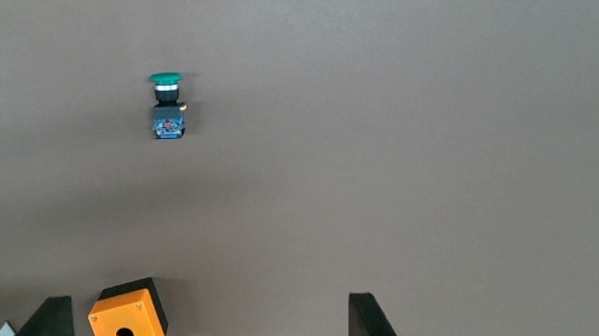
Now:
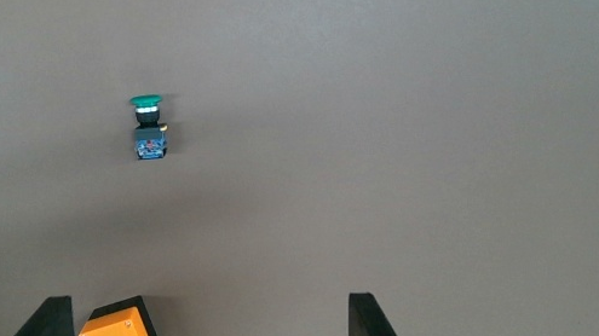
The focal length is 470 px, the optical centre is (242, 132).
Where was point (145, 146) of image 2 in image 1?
[164, 126]
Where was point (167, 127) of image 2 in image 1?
[186, 106]
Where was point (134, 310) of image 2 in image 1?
[145, 291]
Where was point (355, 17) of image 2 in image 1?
[385, 1]
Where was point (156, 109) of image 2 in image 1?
[176, 87]
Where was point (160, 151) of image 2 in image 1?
[178, 131]
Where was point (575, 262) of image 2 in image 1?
[593, 261]
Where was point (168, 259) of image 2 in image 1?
[181, 241]
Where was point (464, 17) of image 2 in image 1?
[497, 5]
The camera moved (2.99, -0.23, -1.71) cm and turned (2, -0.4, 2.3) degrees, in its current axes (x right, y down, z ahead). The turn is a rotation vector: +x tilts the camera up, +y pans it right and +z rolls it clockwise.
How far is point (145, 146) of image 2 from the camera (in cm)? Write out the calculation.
Match in image 1: (164, 126)
Lens distortion: small
Without the rotation = (164, 126) rotated by (-2, 0.4, -2.3) degrees = (167, 145)
Parallax in x = 167 - 145 = 22 px
Pixels from centre = 167 - 242 = -75 px
Depth = (focal length * move right - pixels from centre * move ahead) / parallax = (470 * 2.99 - (-75) * (-1.71)) / 22 = (1405.3 - 128.25) / 22 = 1277.05 / 22 = 58.0 cm
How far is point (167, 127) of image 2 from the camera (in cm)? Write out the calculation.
Match in image 1: (186, 106)
Lens distortion: small
Without the rotation = (186, 106) rotated by (-2, 0.4, -2.3) degrees = (189, 125)
Parallax in x = 189 - 167 = 22 px
Pixels from centre = 189 - 242 = -53 px
Depth = (focal length * move right - pixels from centre * move ahead) / parallax = (470 * 2.99 - (-53) * (-1.71)) / 22 = (1405.3 - 90.63) / 22 = 1314.67 / 22 = 59.8 cm
